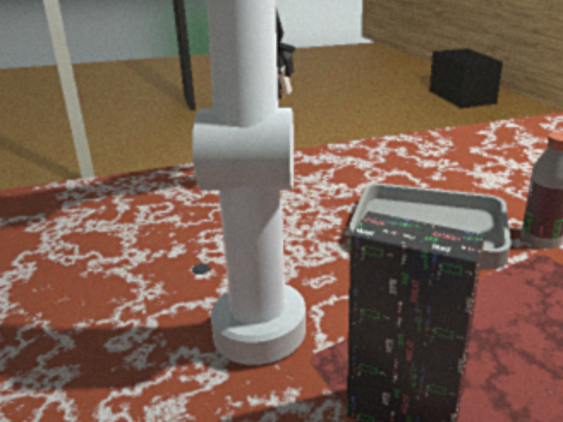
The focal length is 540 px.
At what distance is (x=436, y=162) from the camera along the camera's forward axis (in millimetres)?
902

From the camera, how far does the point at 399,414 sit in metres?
0.433

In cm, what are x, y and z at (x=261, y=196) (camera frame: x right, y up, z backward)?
(-1.5, 1.2, -45.6)

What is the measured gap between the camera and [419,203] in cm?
77.2

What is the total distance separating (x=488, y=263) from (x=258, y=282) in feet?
0.968

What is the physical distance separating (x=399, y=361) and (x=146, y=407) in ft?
0.732

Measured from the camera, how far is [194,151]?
1.412ft

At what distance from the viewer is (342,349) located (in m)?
0.532

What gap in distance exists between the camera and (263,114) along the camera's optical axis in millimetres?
432

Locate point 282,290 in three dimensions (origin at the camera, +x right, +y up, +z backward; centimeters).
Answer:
(0.2, -7.5, -52.1)

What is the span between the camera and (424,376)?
403 millimetres

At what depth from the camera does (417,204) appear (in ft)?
2.518

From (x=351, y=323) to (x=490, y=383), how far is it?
0.167m
